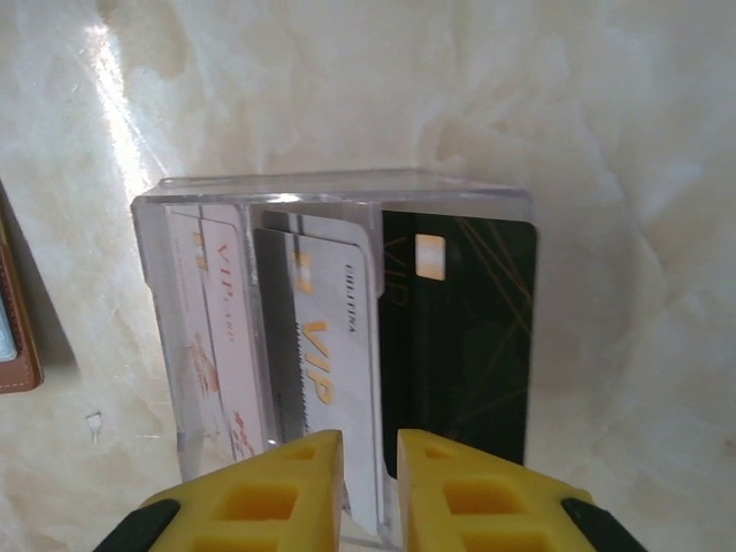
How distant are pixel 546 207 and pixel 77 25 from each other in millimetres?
170

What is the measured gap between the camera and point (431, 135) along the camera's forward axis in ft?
0.50

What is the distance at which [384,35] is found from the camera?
0.14 metres

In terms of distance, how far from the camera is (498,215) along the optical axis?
0.327ft

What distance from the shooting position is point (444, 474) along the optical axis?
0.07m

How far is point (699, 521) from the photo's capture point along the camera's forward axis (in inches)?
7.31

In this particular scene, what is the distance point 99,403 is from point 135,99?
12.6 centimetres

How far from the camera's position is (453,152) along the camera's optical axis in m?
0.15

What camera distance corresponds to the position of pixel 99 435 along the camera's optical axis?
0.20 meters

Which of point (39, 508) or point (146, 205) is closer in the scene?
point (146, 205)

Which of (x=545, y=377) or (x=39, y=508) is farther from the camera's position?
(x=39, y=508)

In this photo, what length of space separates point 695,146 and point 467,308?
0.10m

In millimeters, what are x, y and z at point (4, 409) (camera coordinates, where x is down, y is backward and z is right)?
(57, -196, -160)

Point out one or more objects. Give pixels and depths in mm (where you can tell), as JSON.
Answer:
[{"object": "credit cards", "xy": [335, 346], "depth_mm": 123}, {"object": "clear tray", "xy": [335, 185]}]

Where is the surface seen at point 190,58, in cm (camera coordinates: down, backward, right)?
(-7.5, -15.1, -6.0)

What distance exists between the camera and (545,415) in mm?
178

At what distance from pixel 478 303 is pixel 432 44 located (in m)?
0.09

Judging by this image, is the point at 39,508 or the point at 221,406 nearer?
the point at 221,406
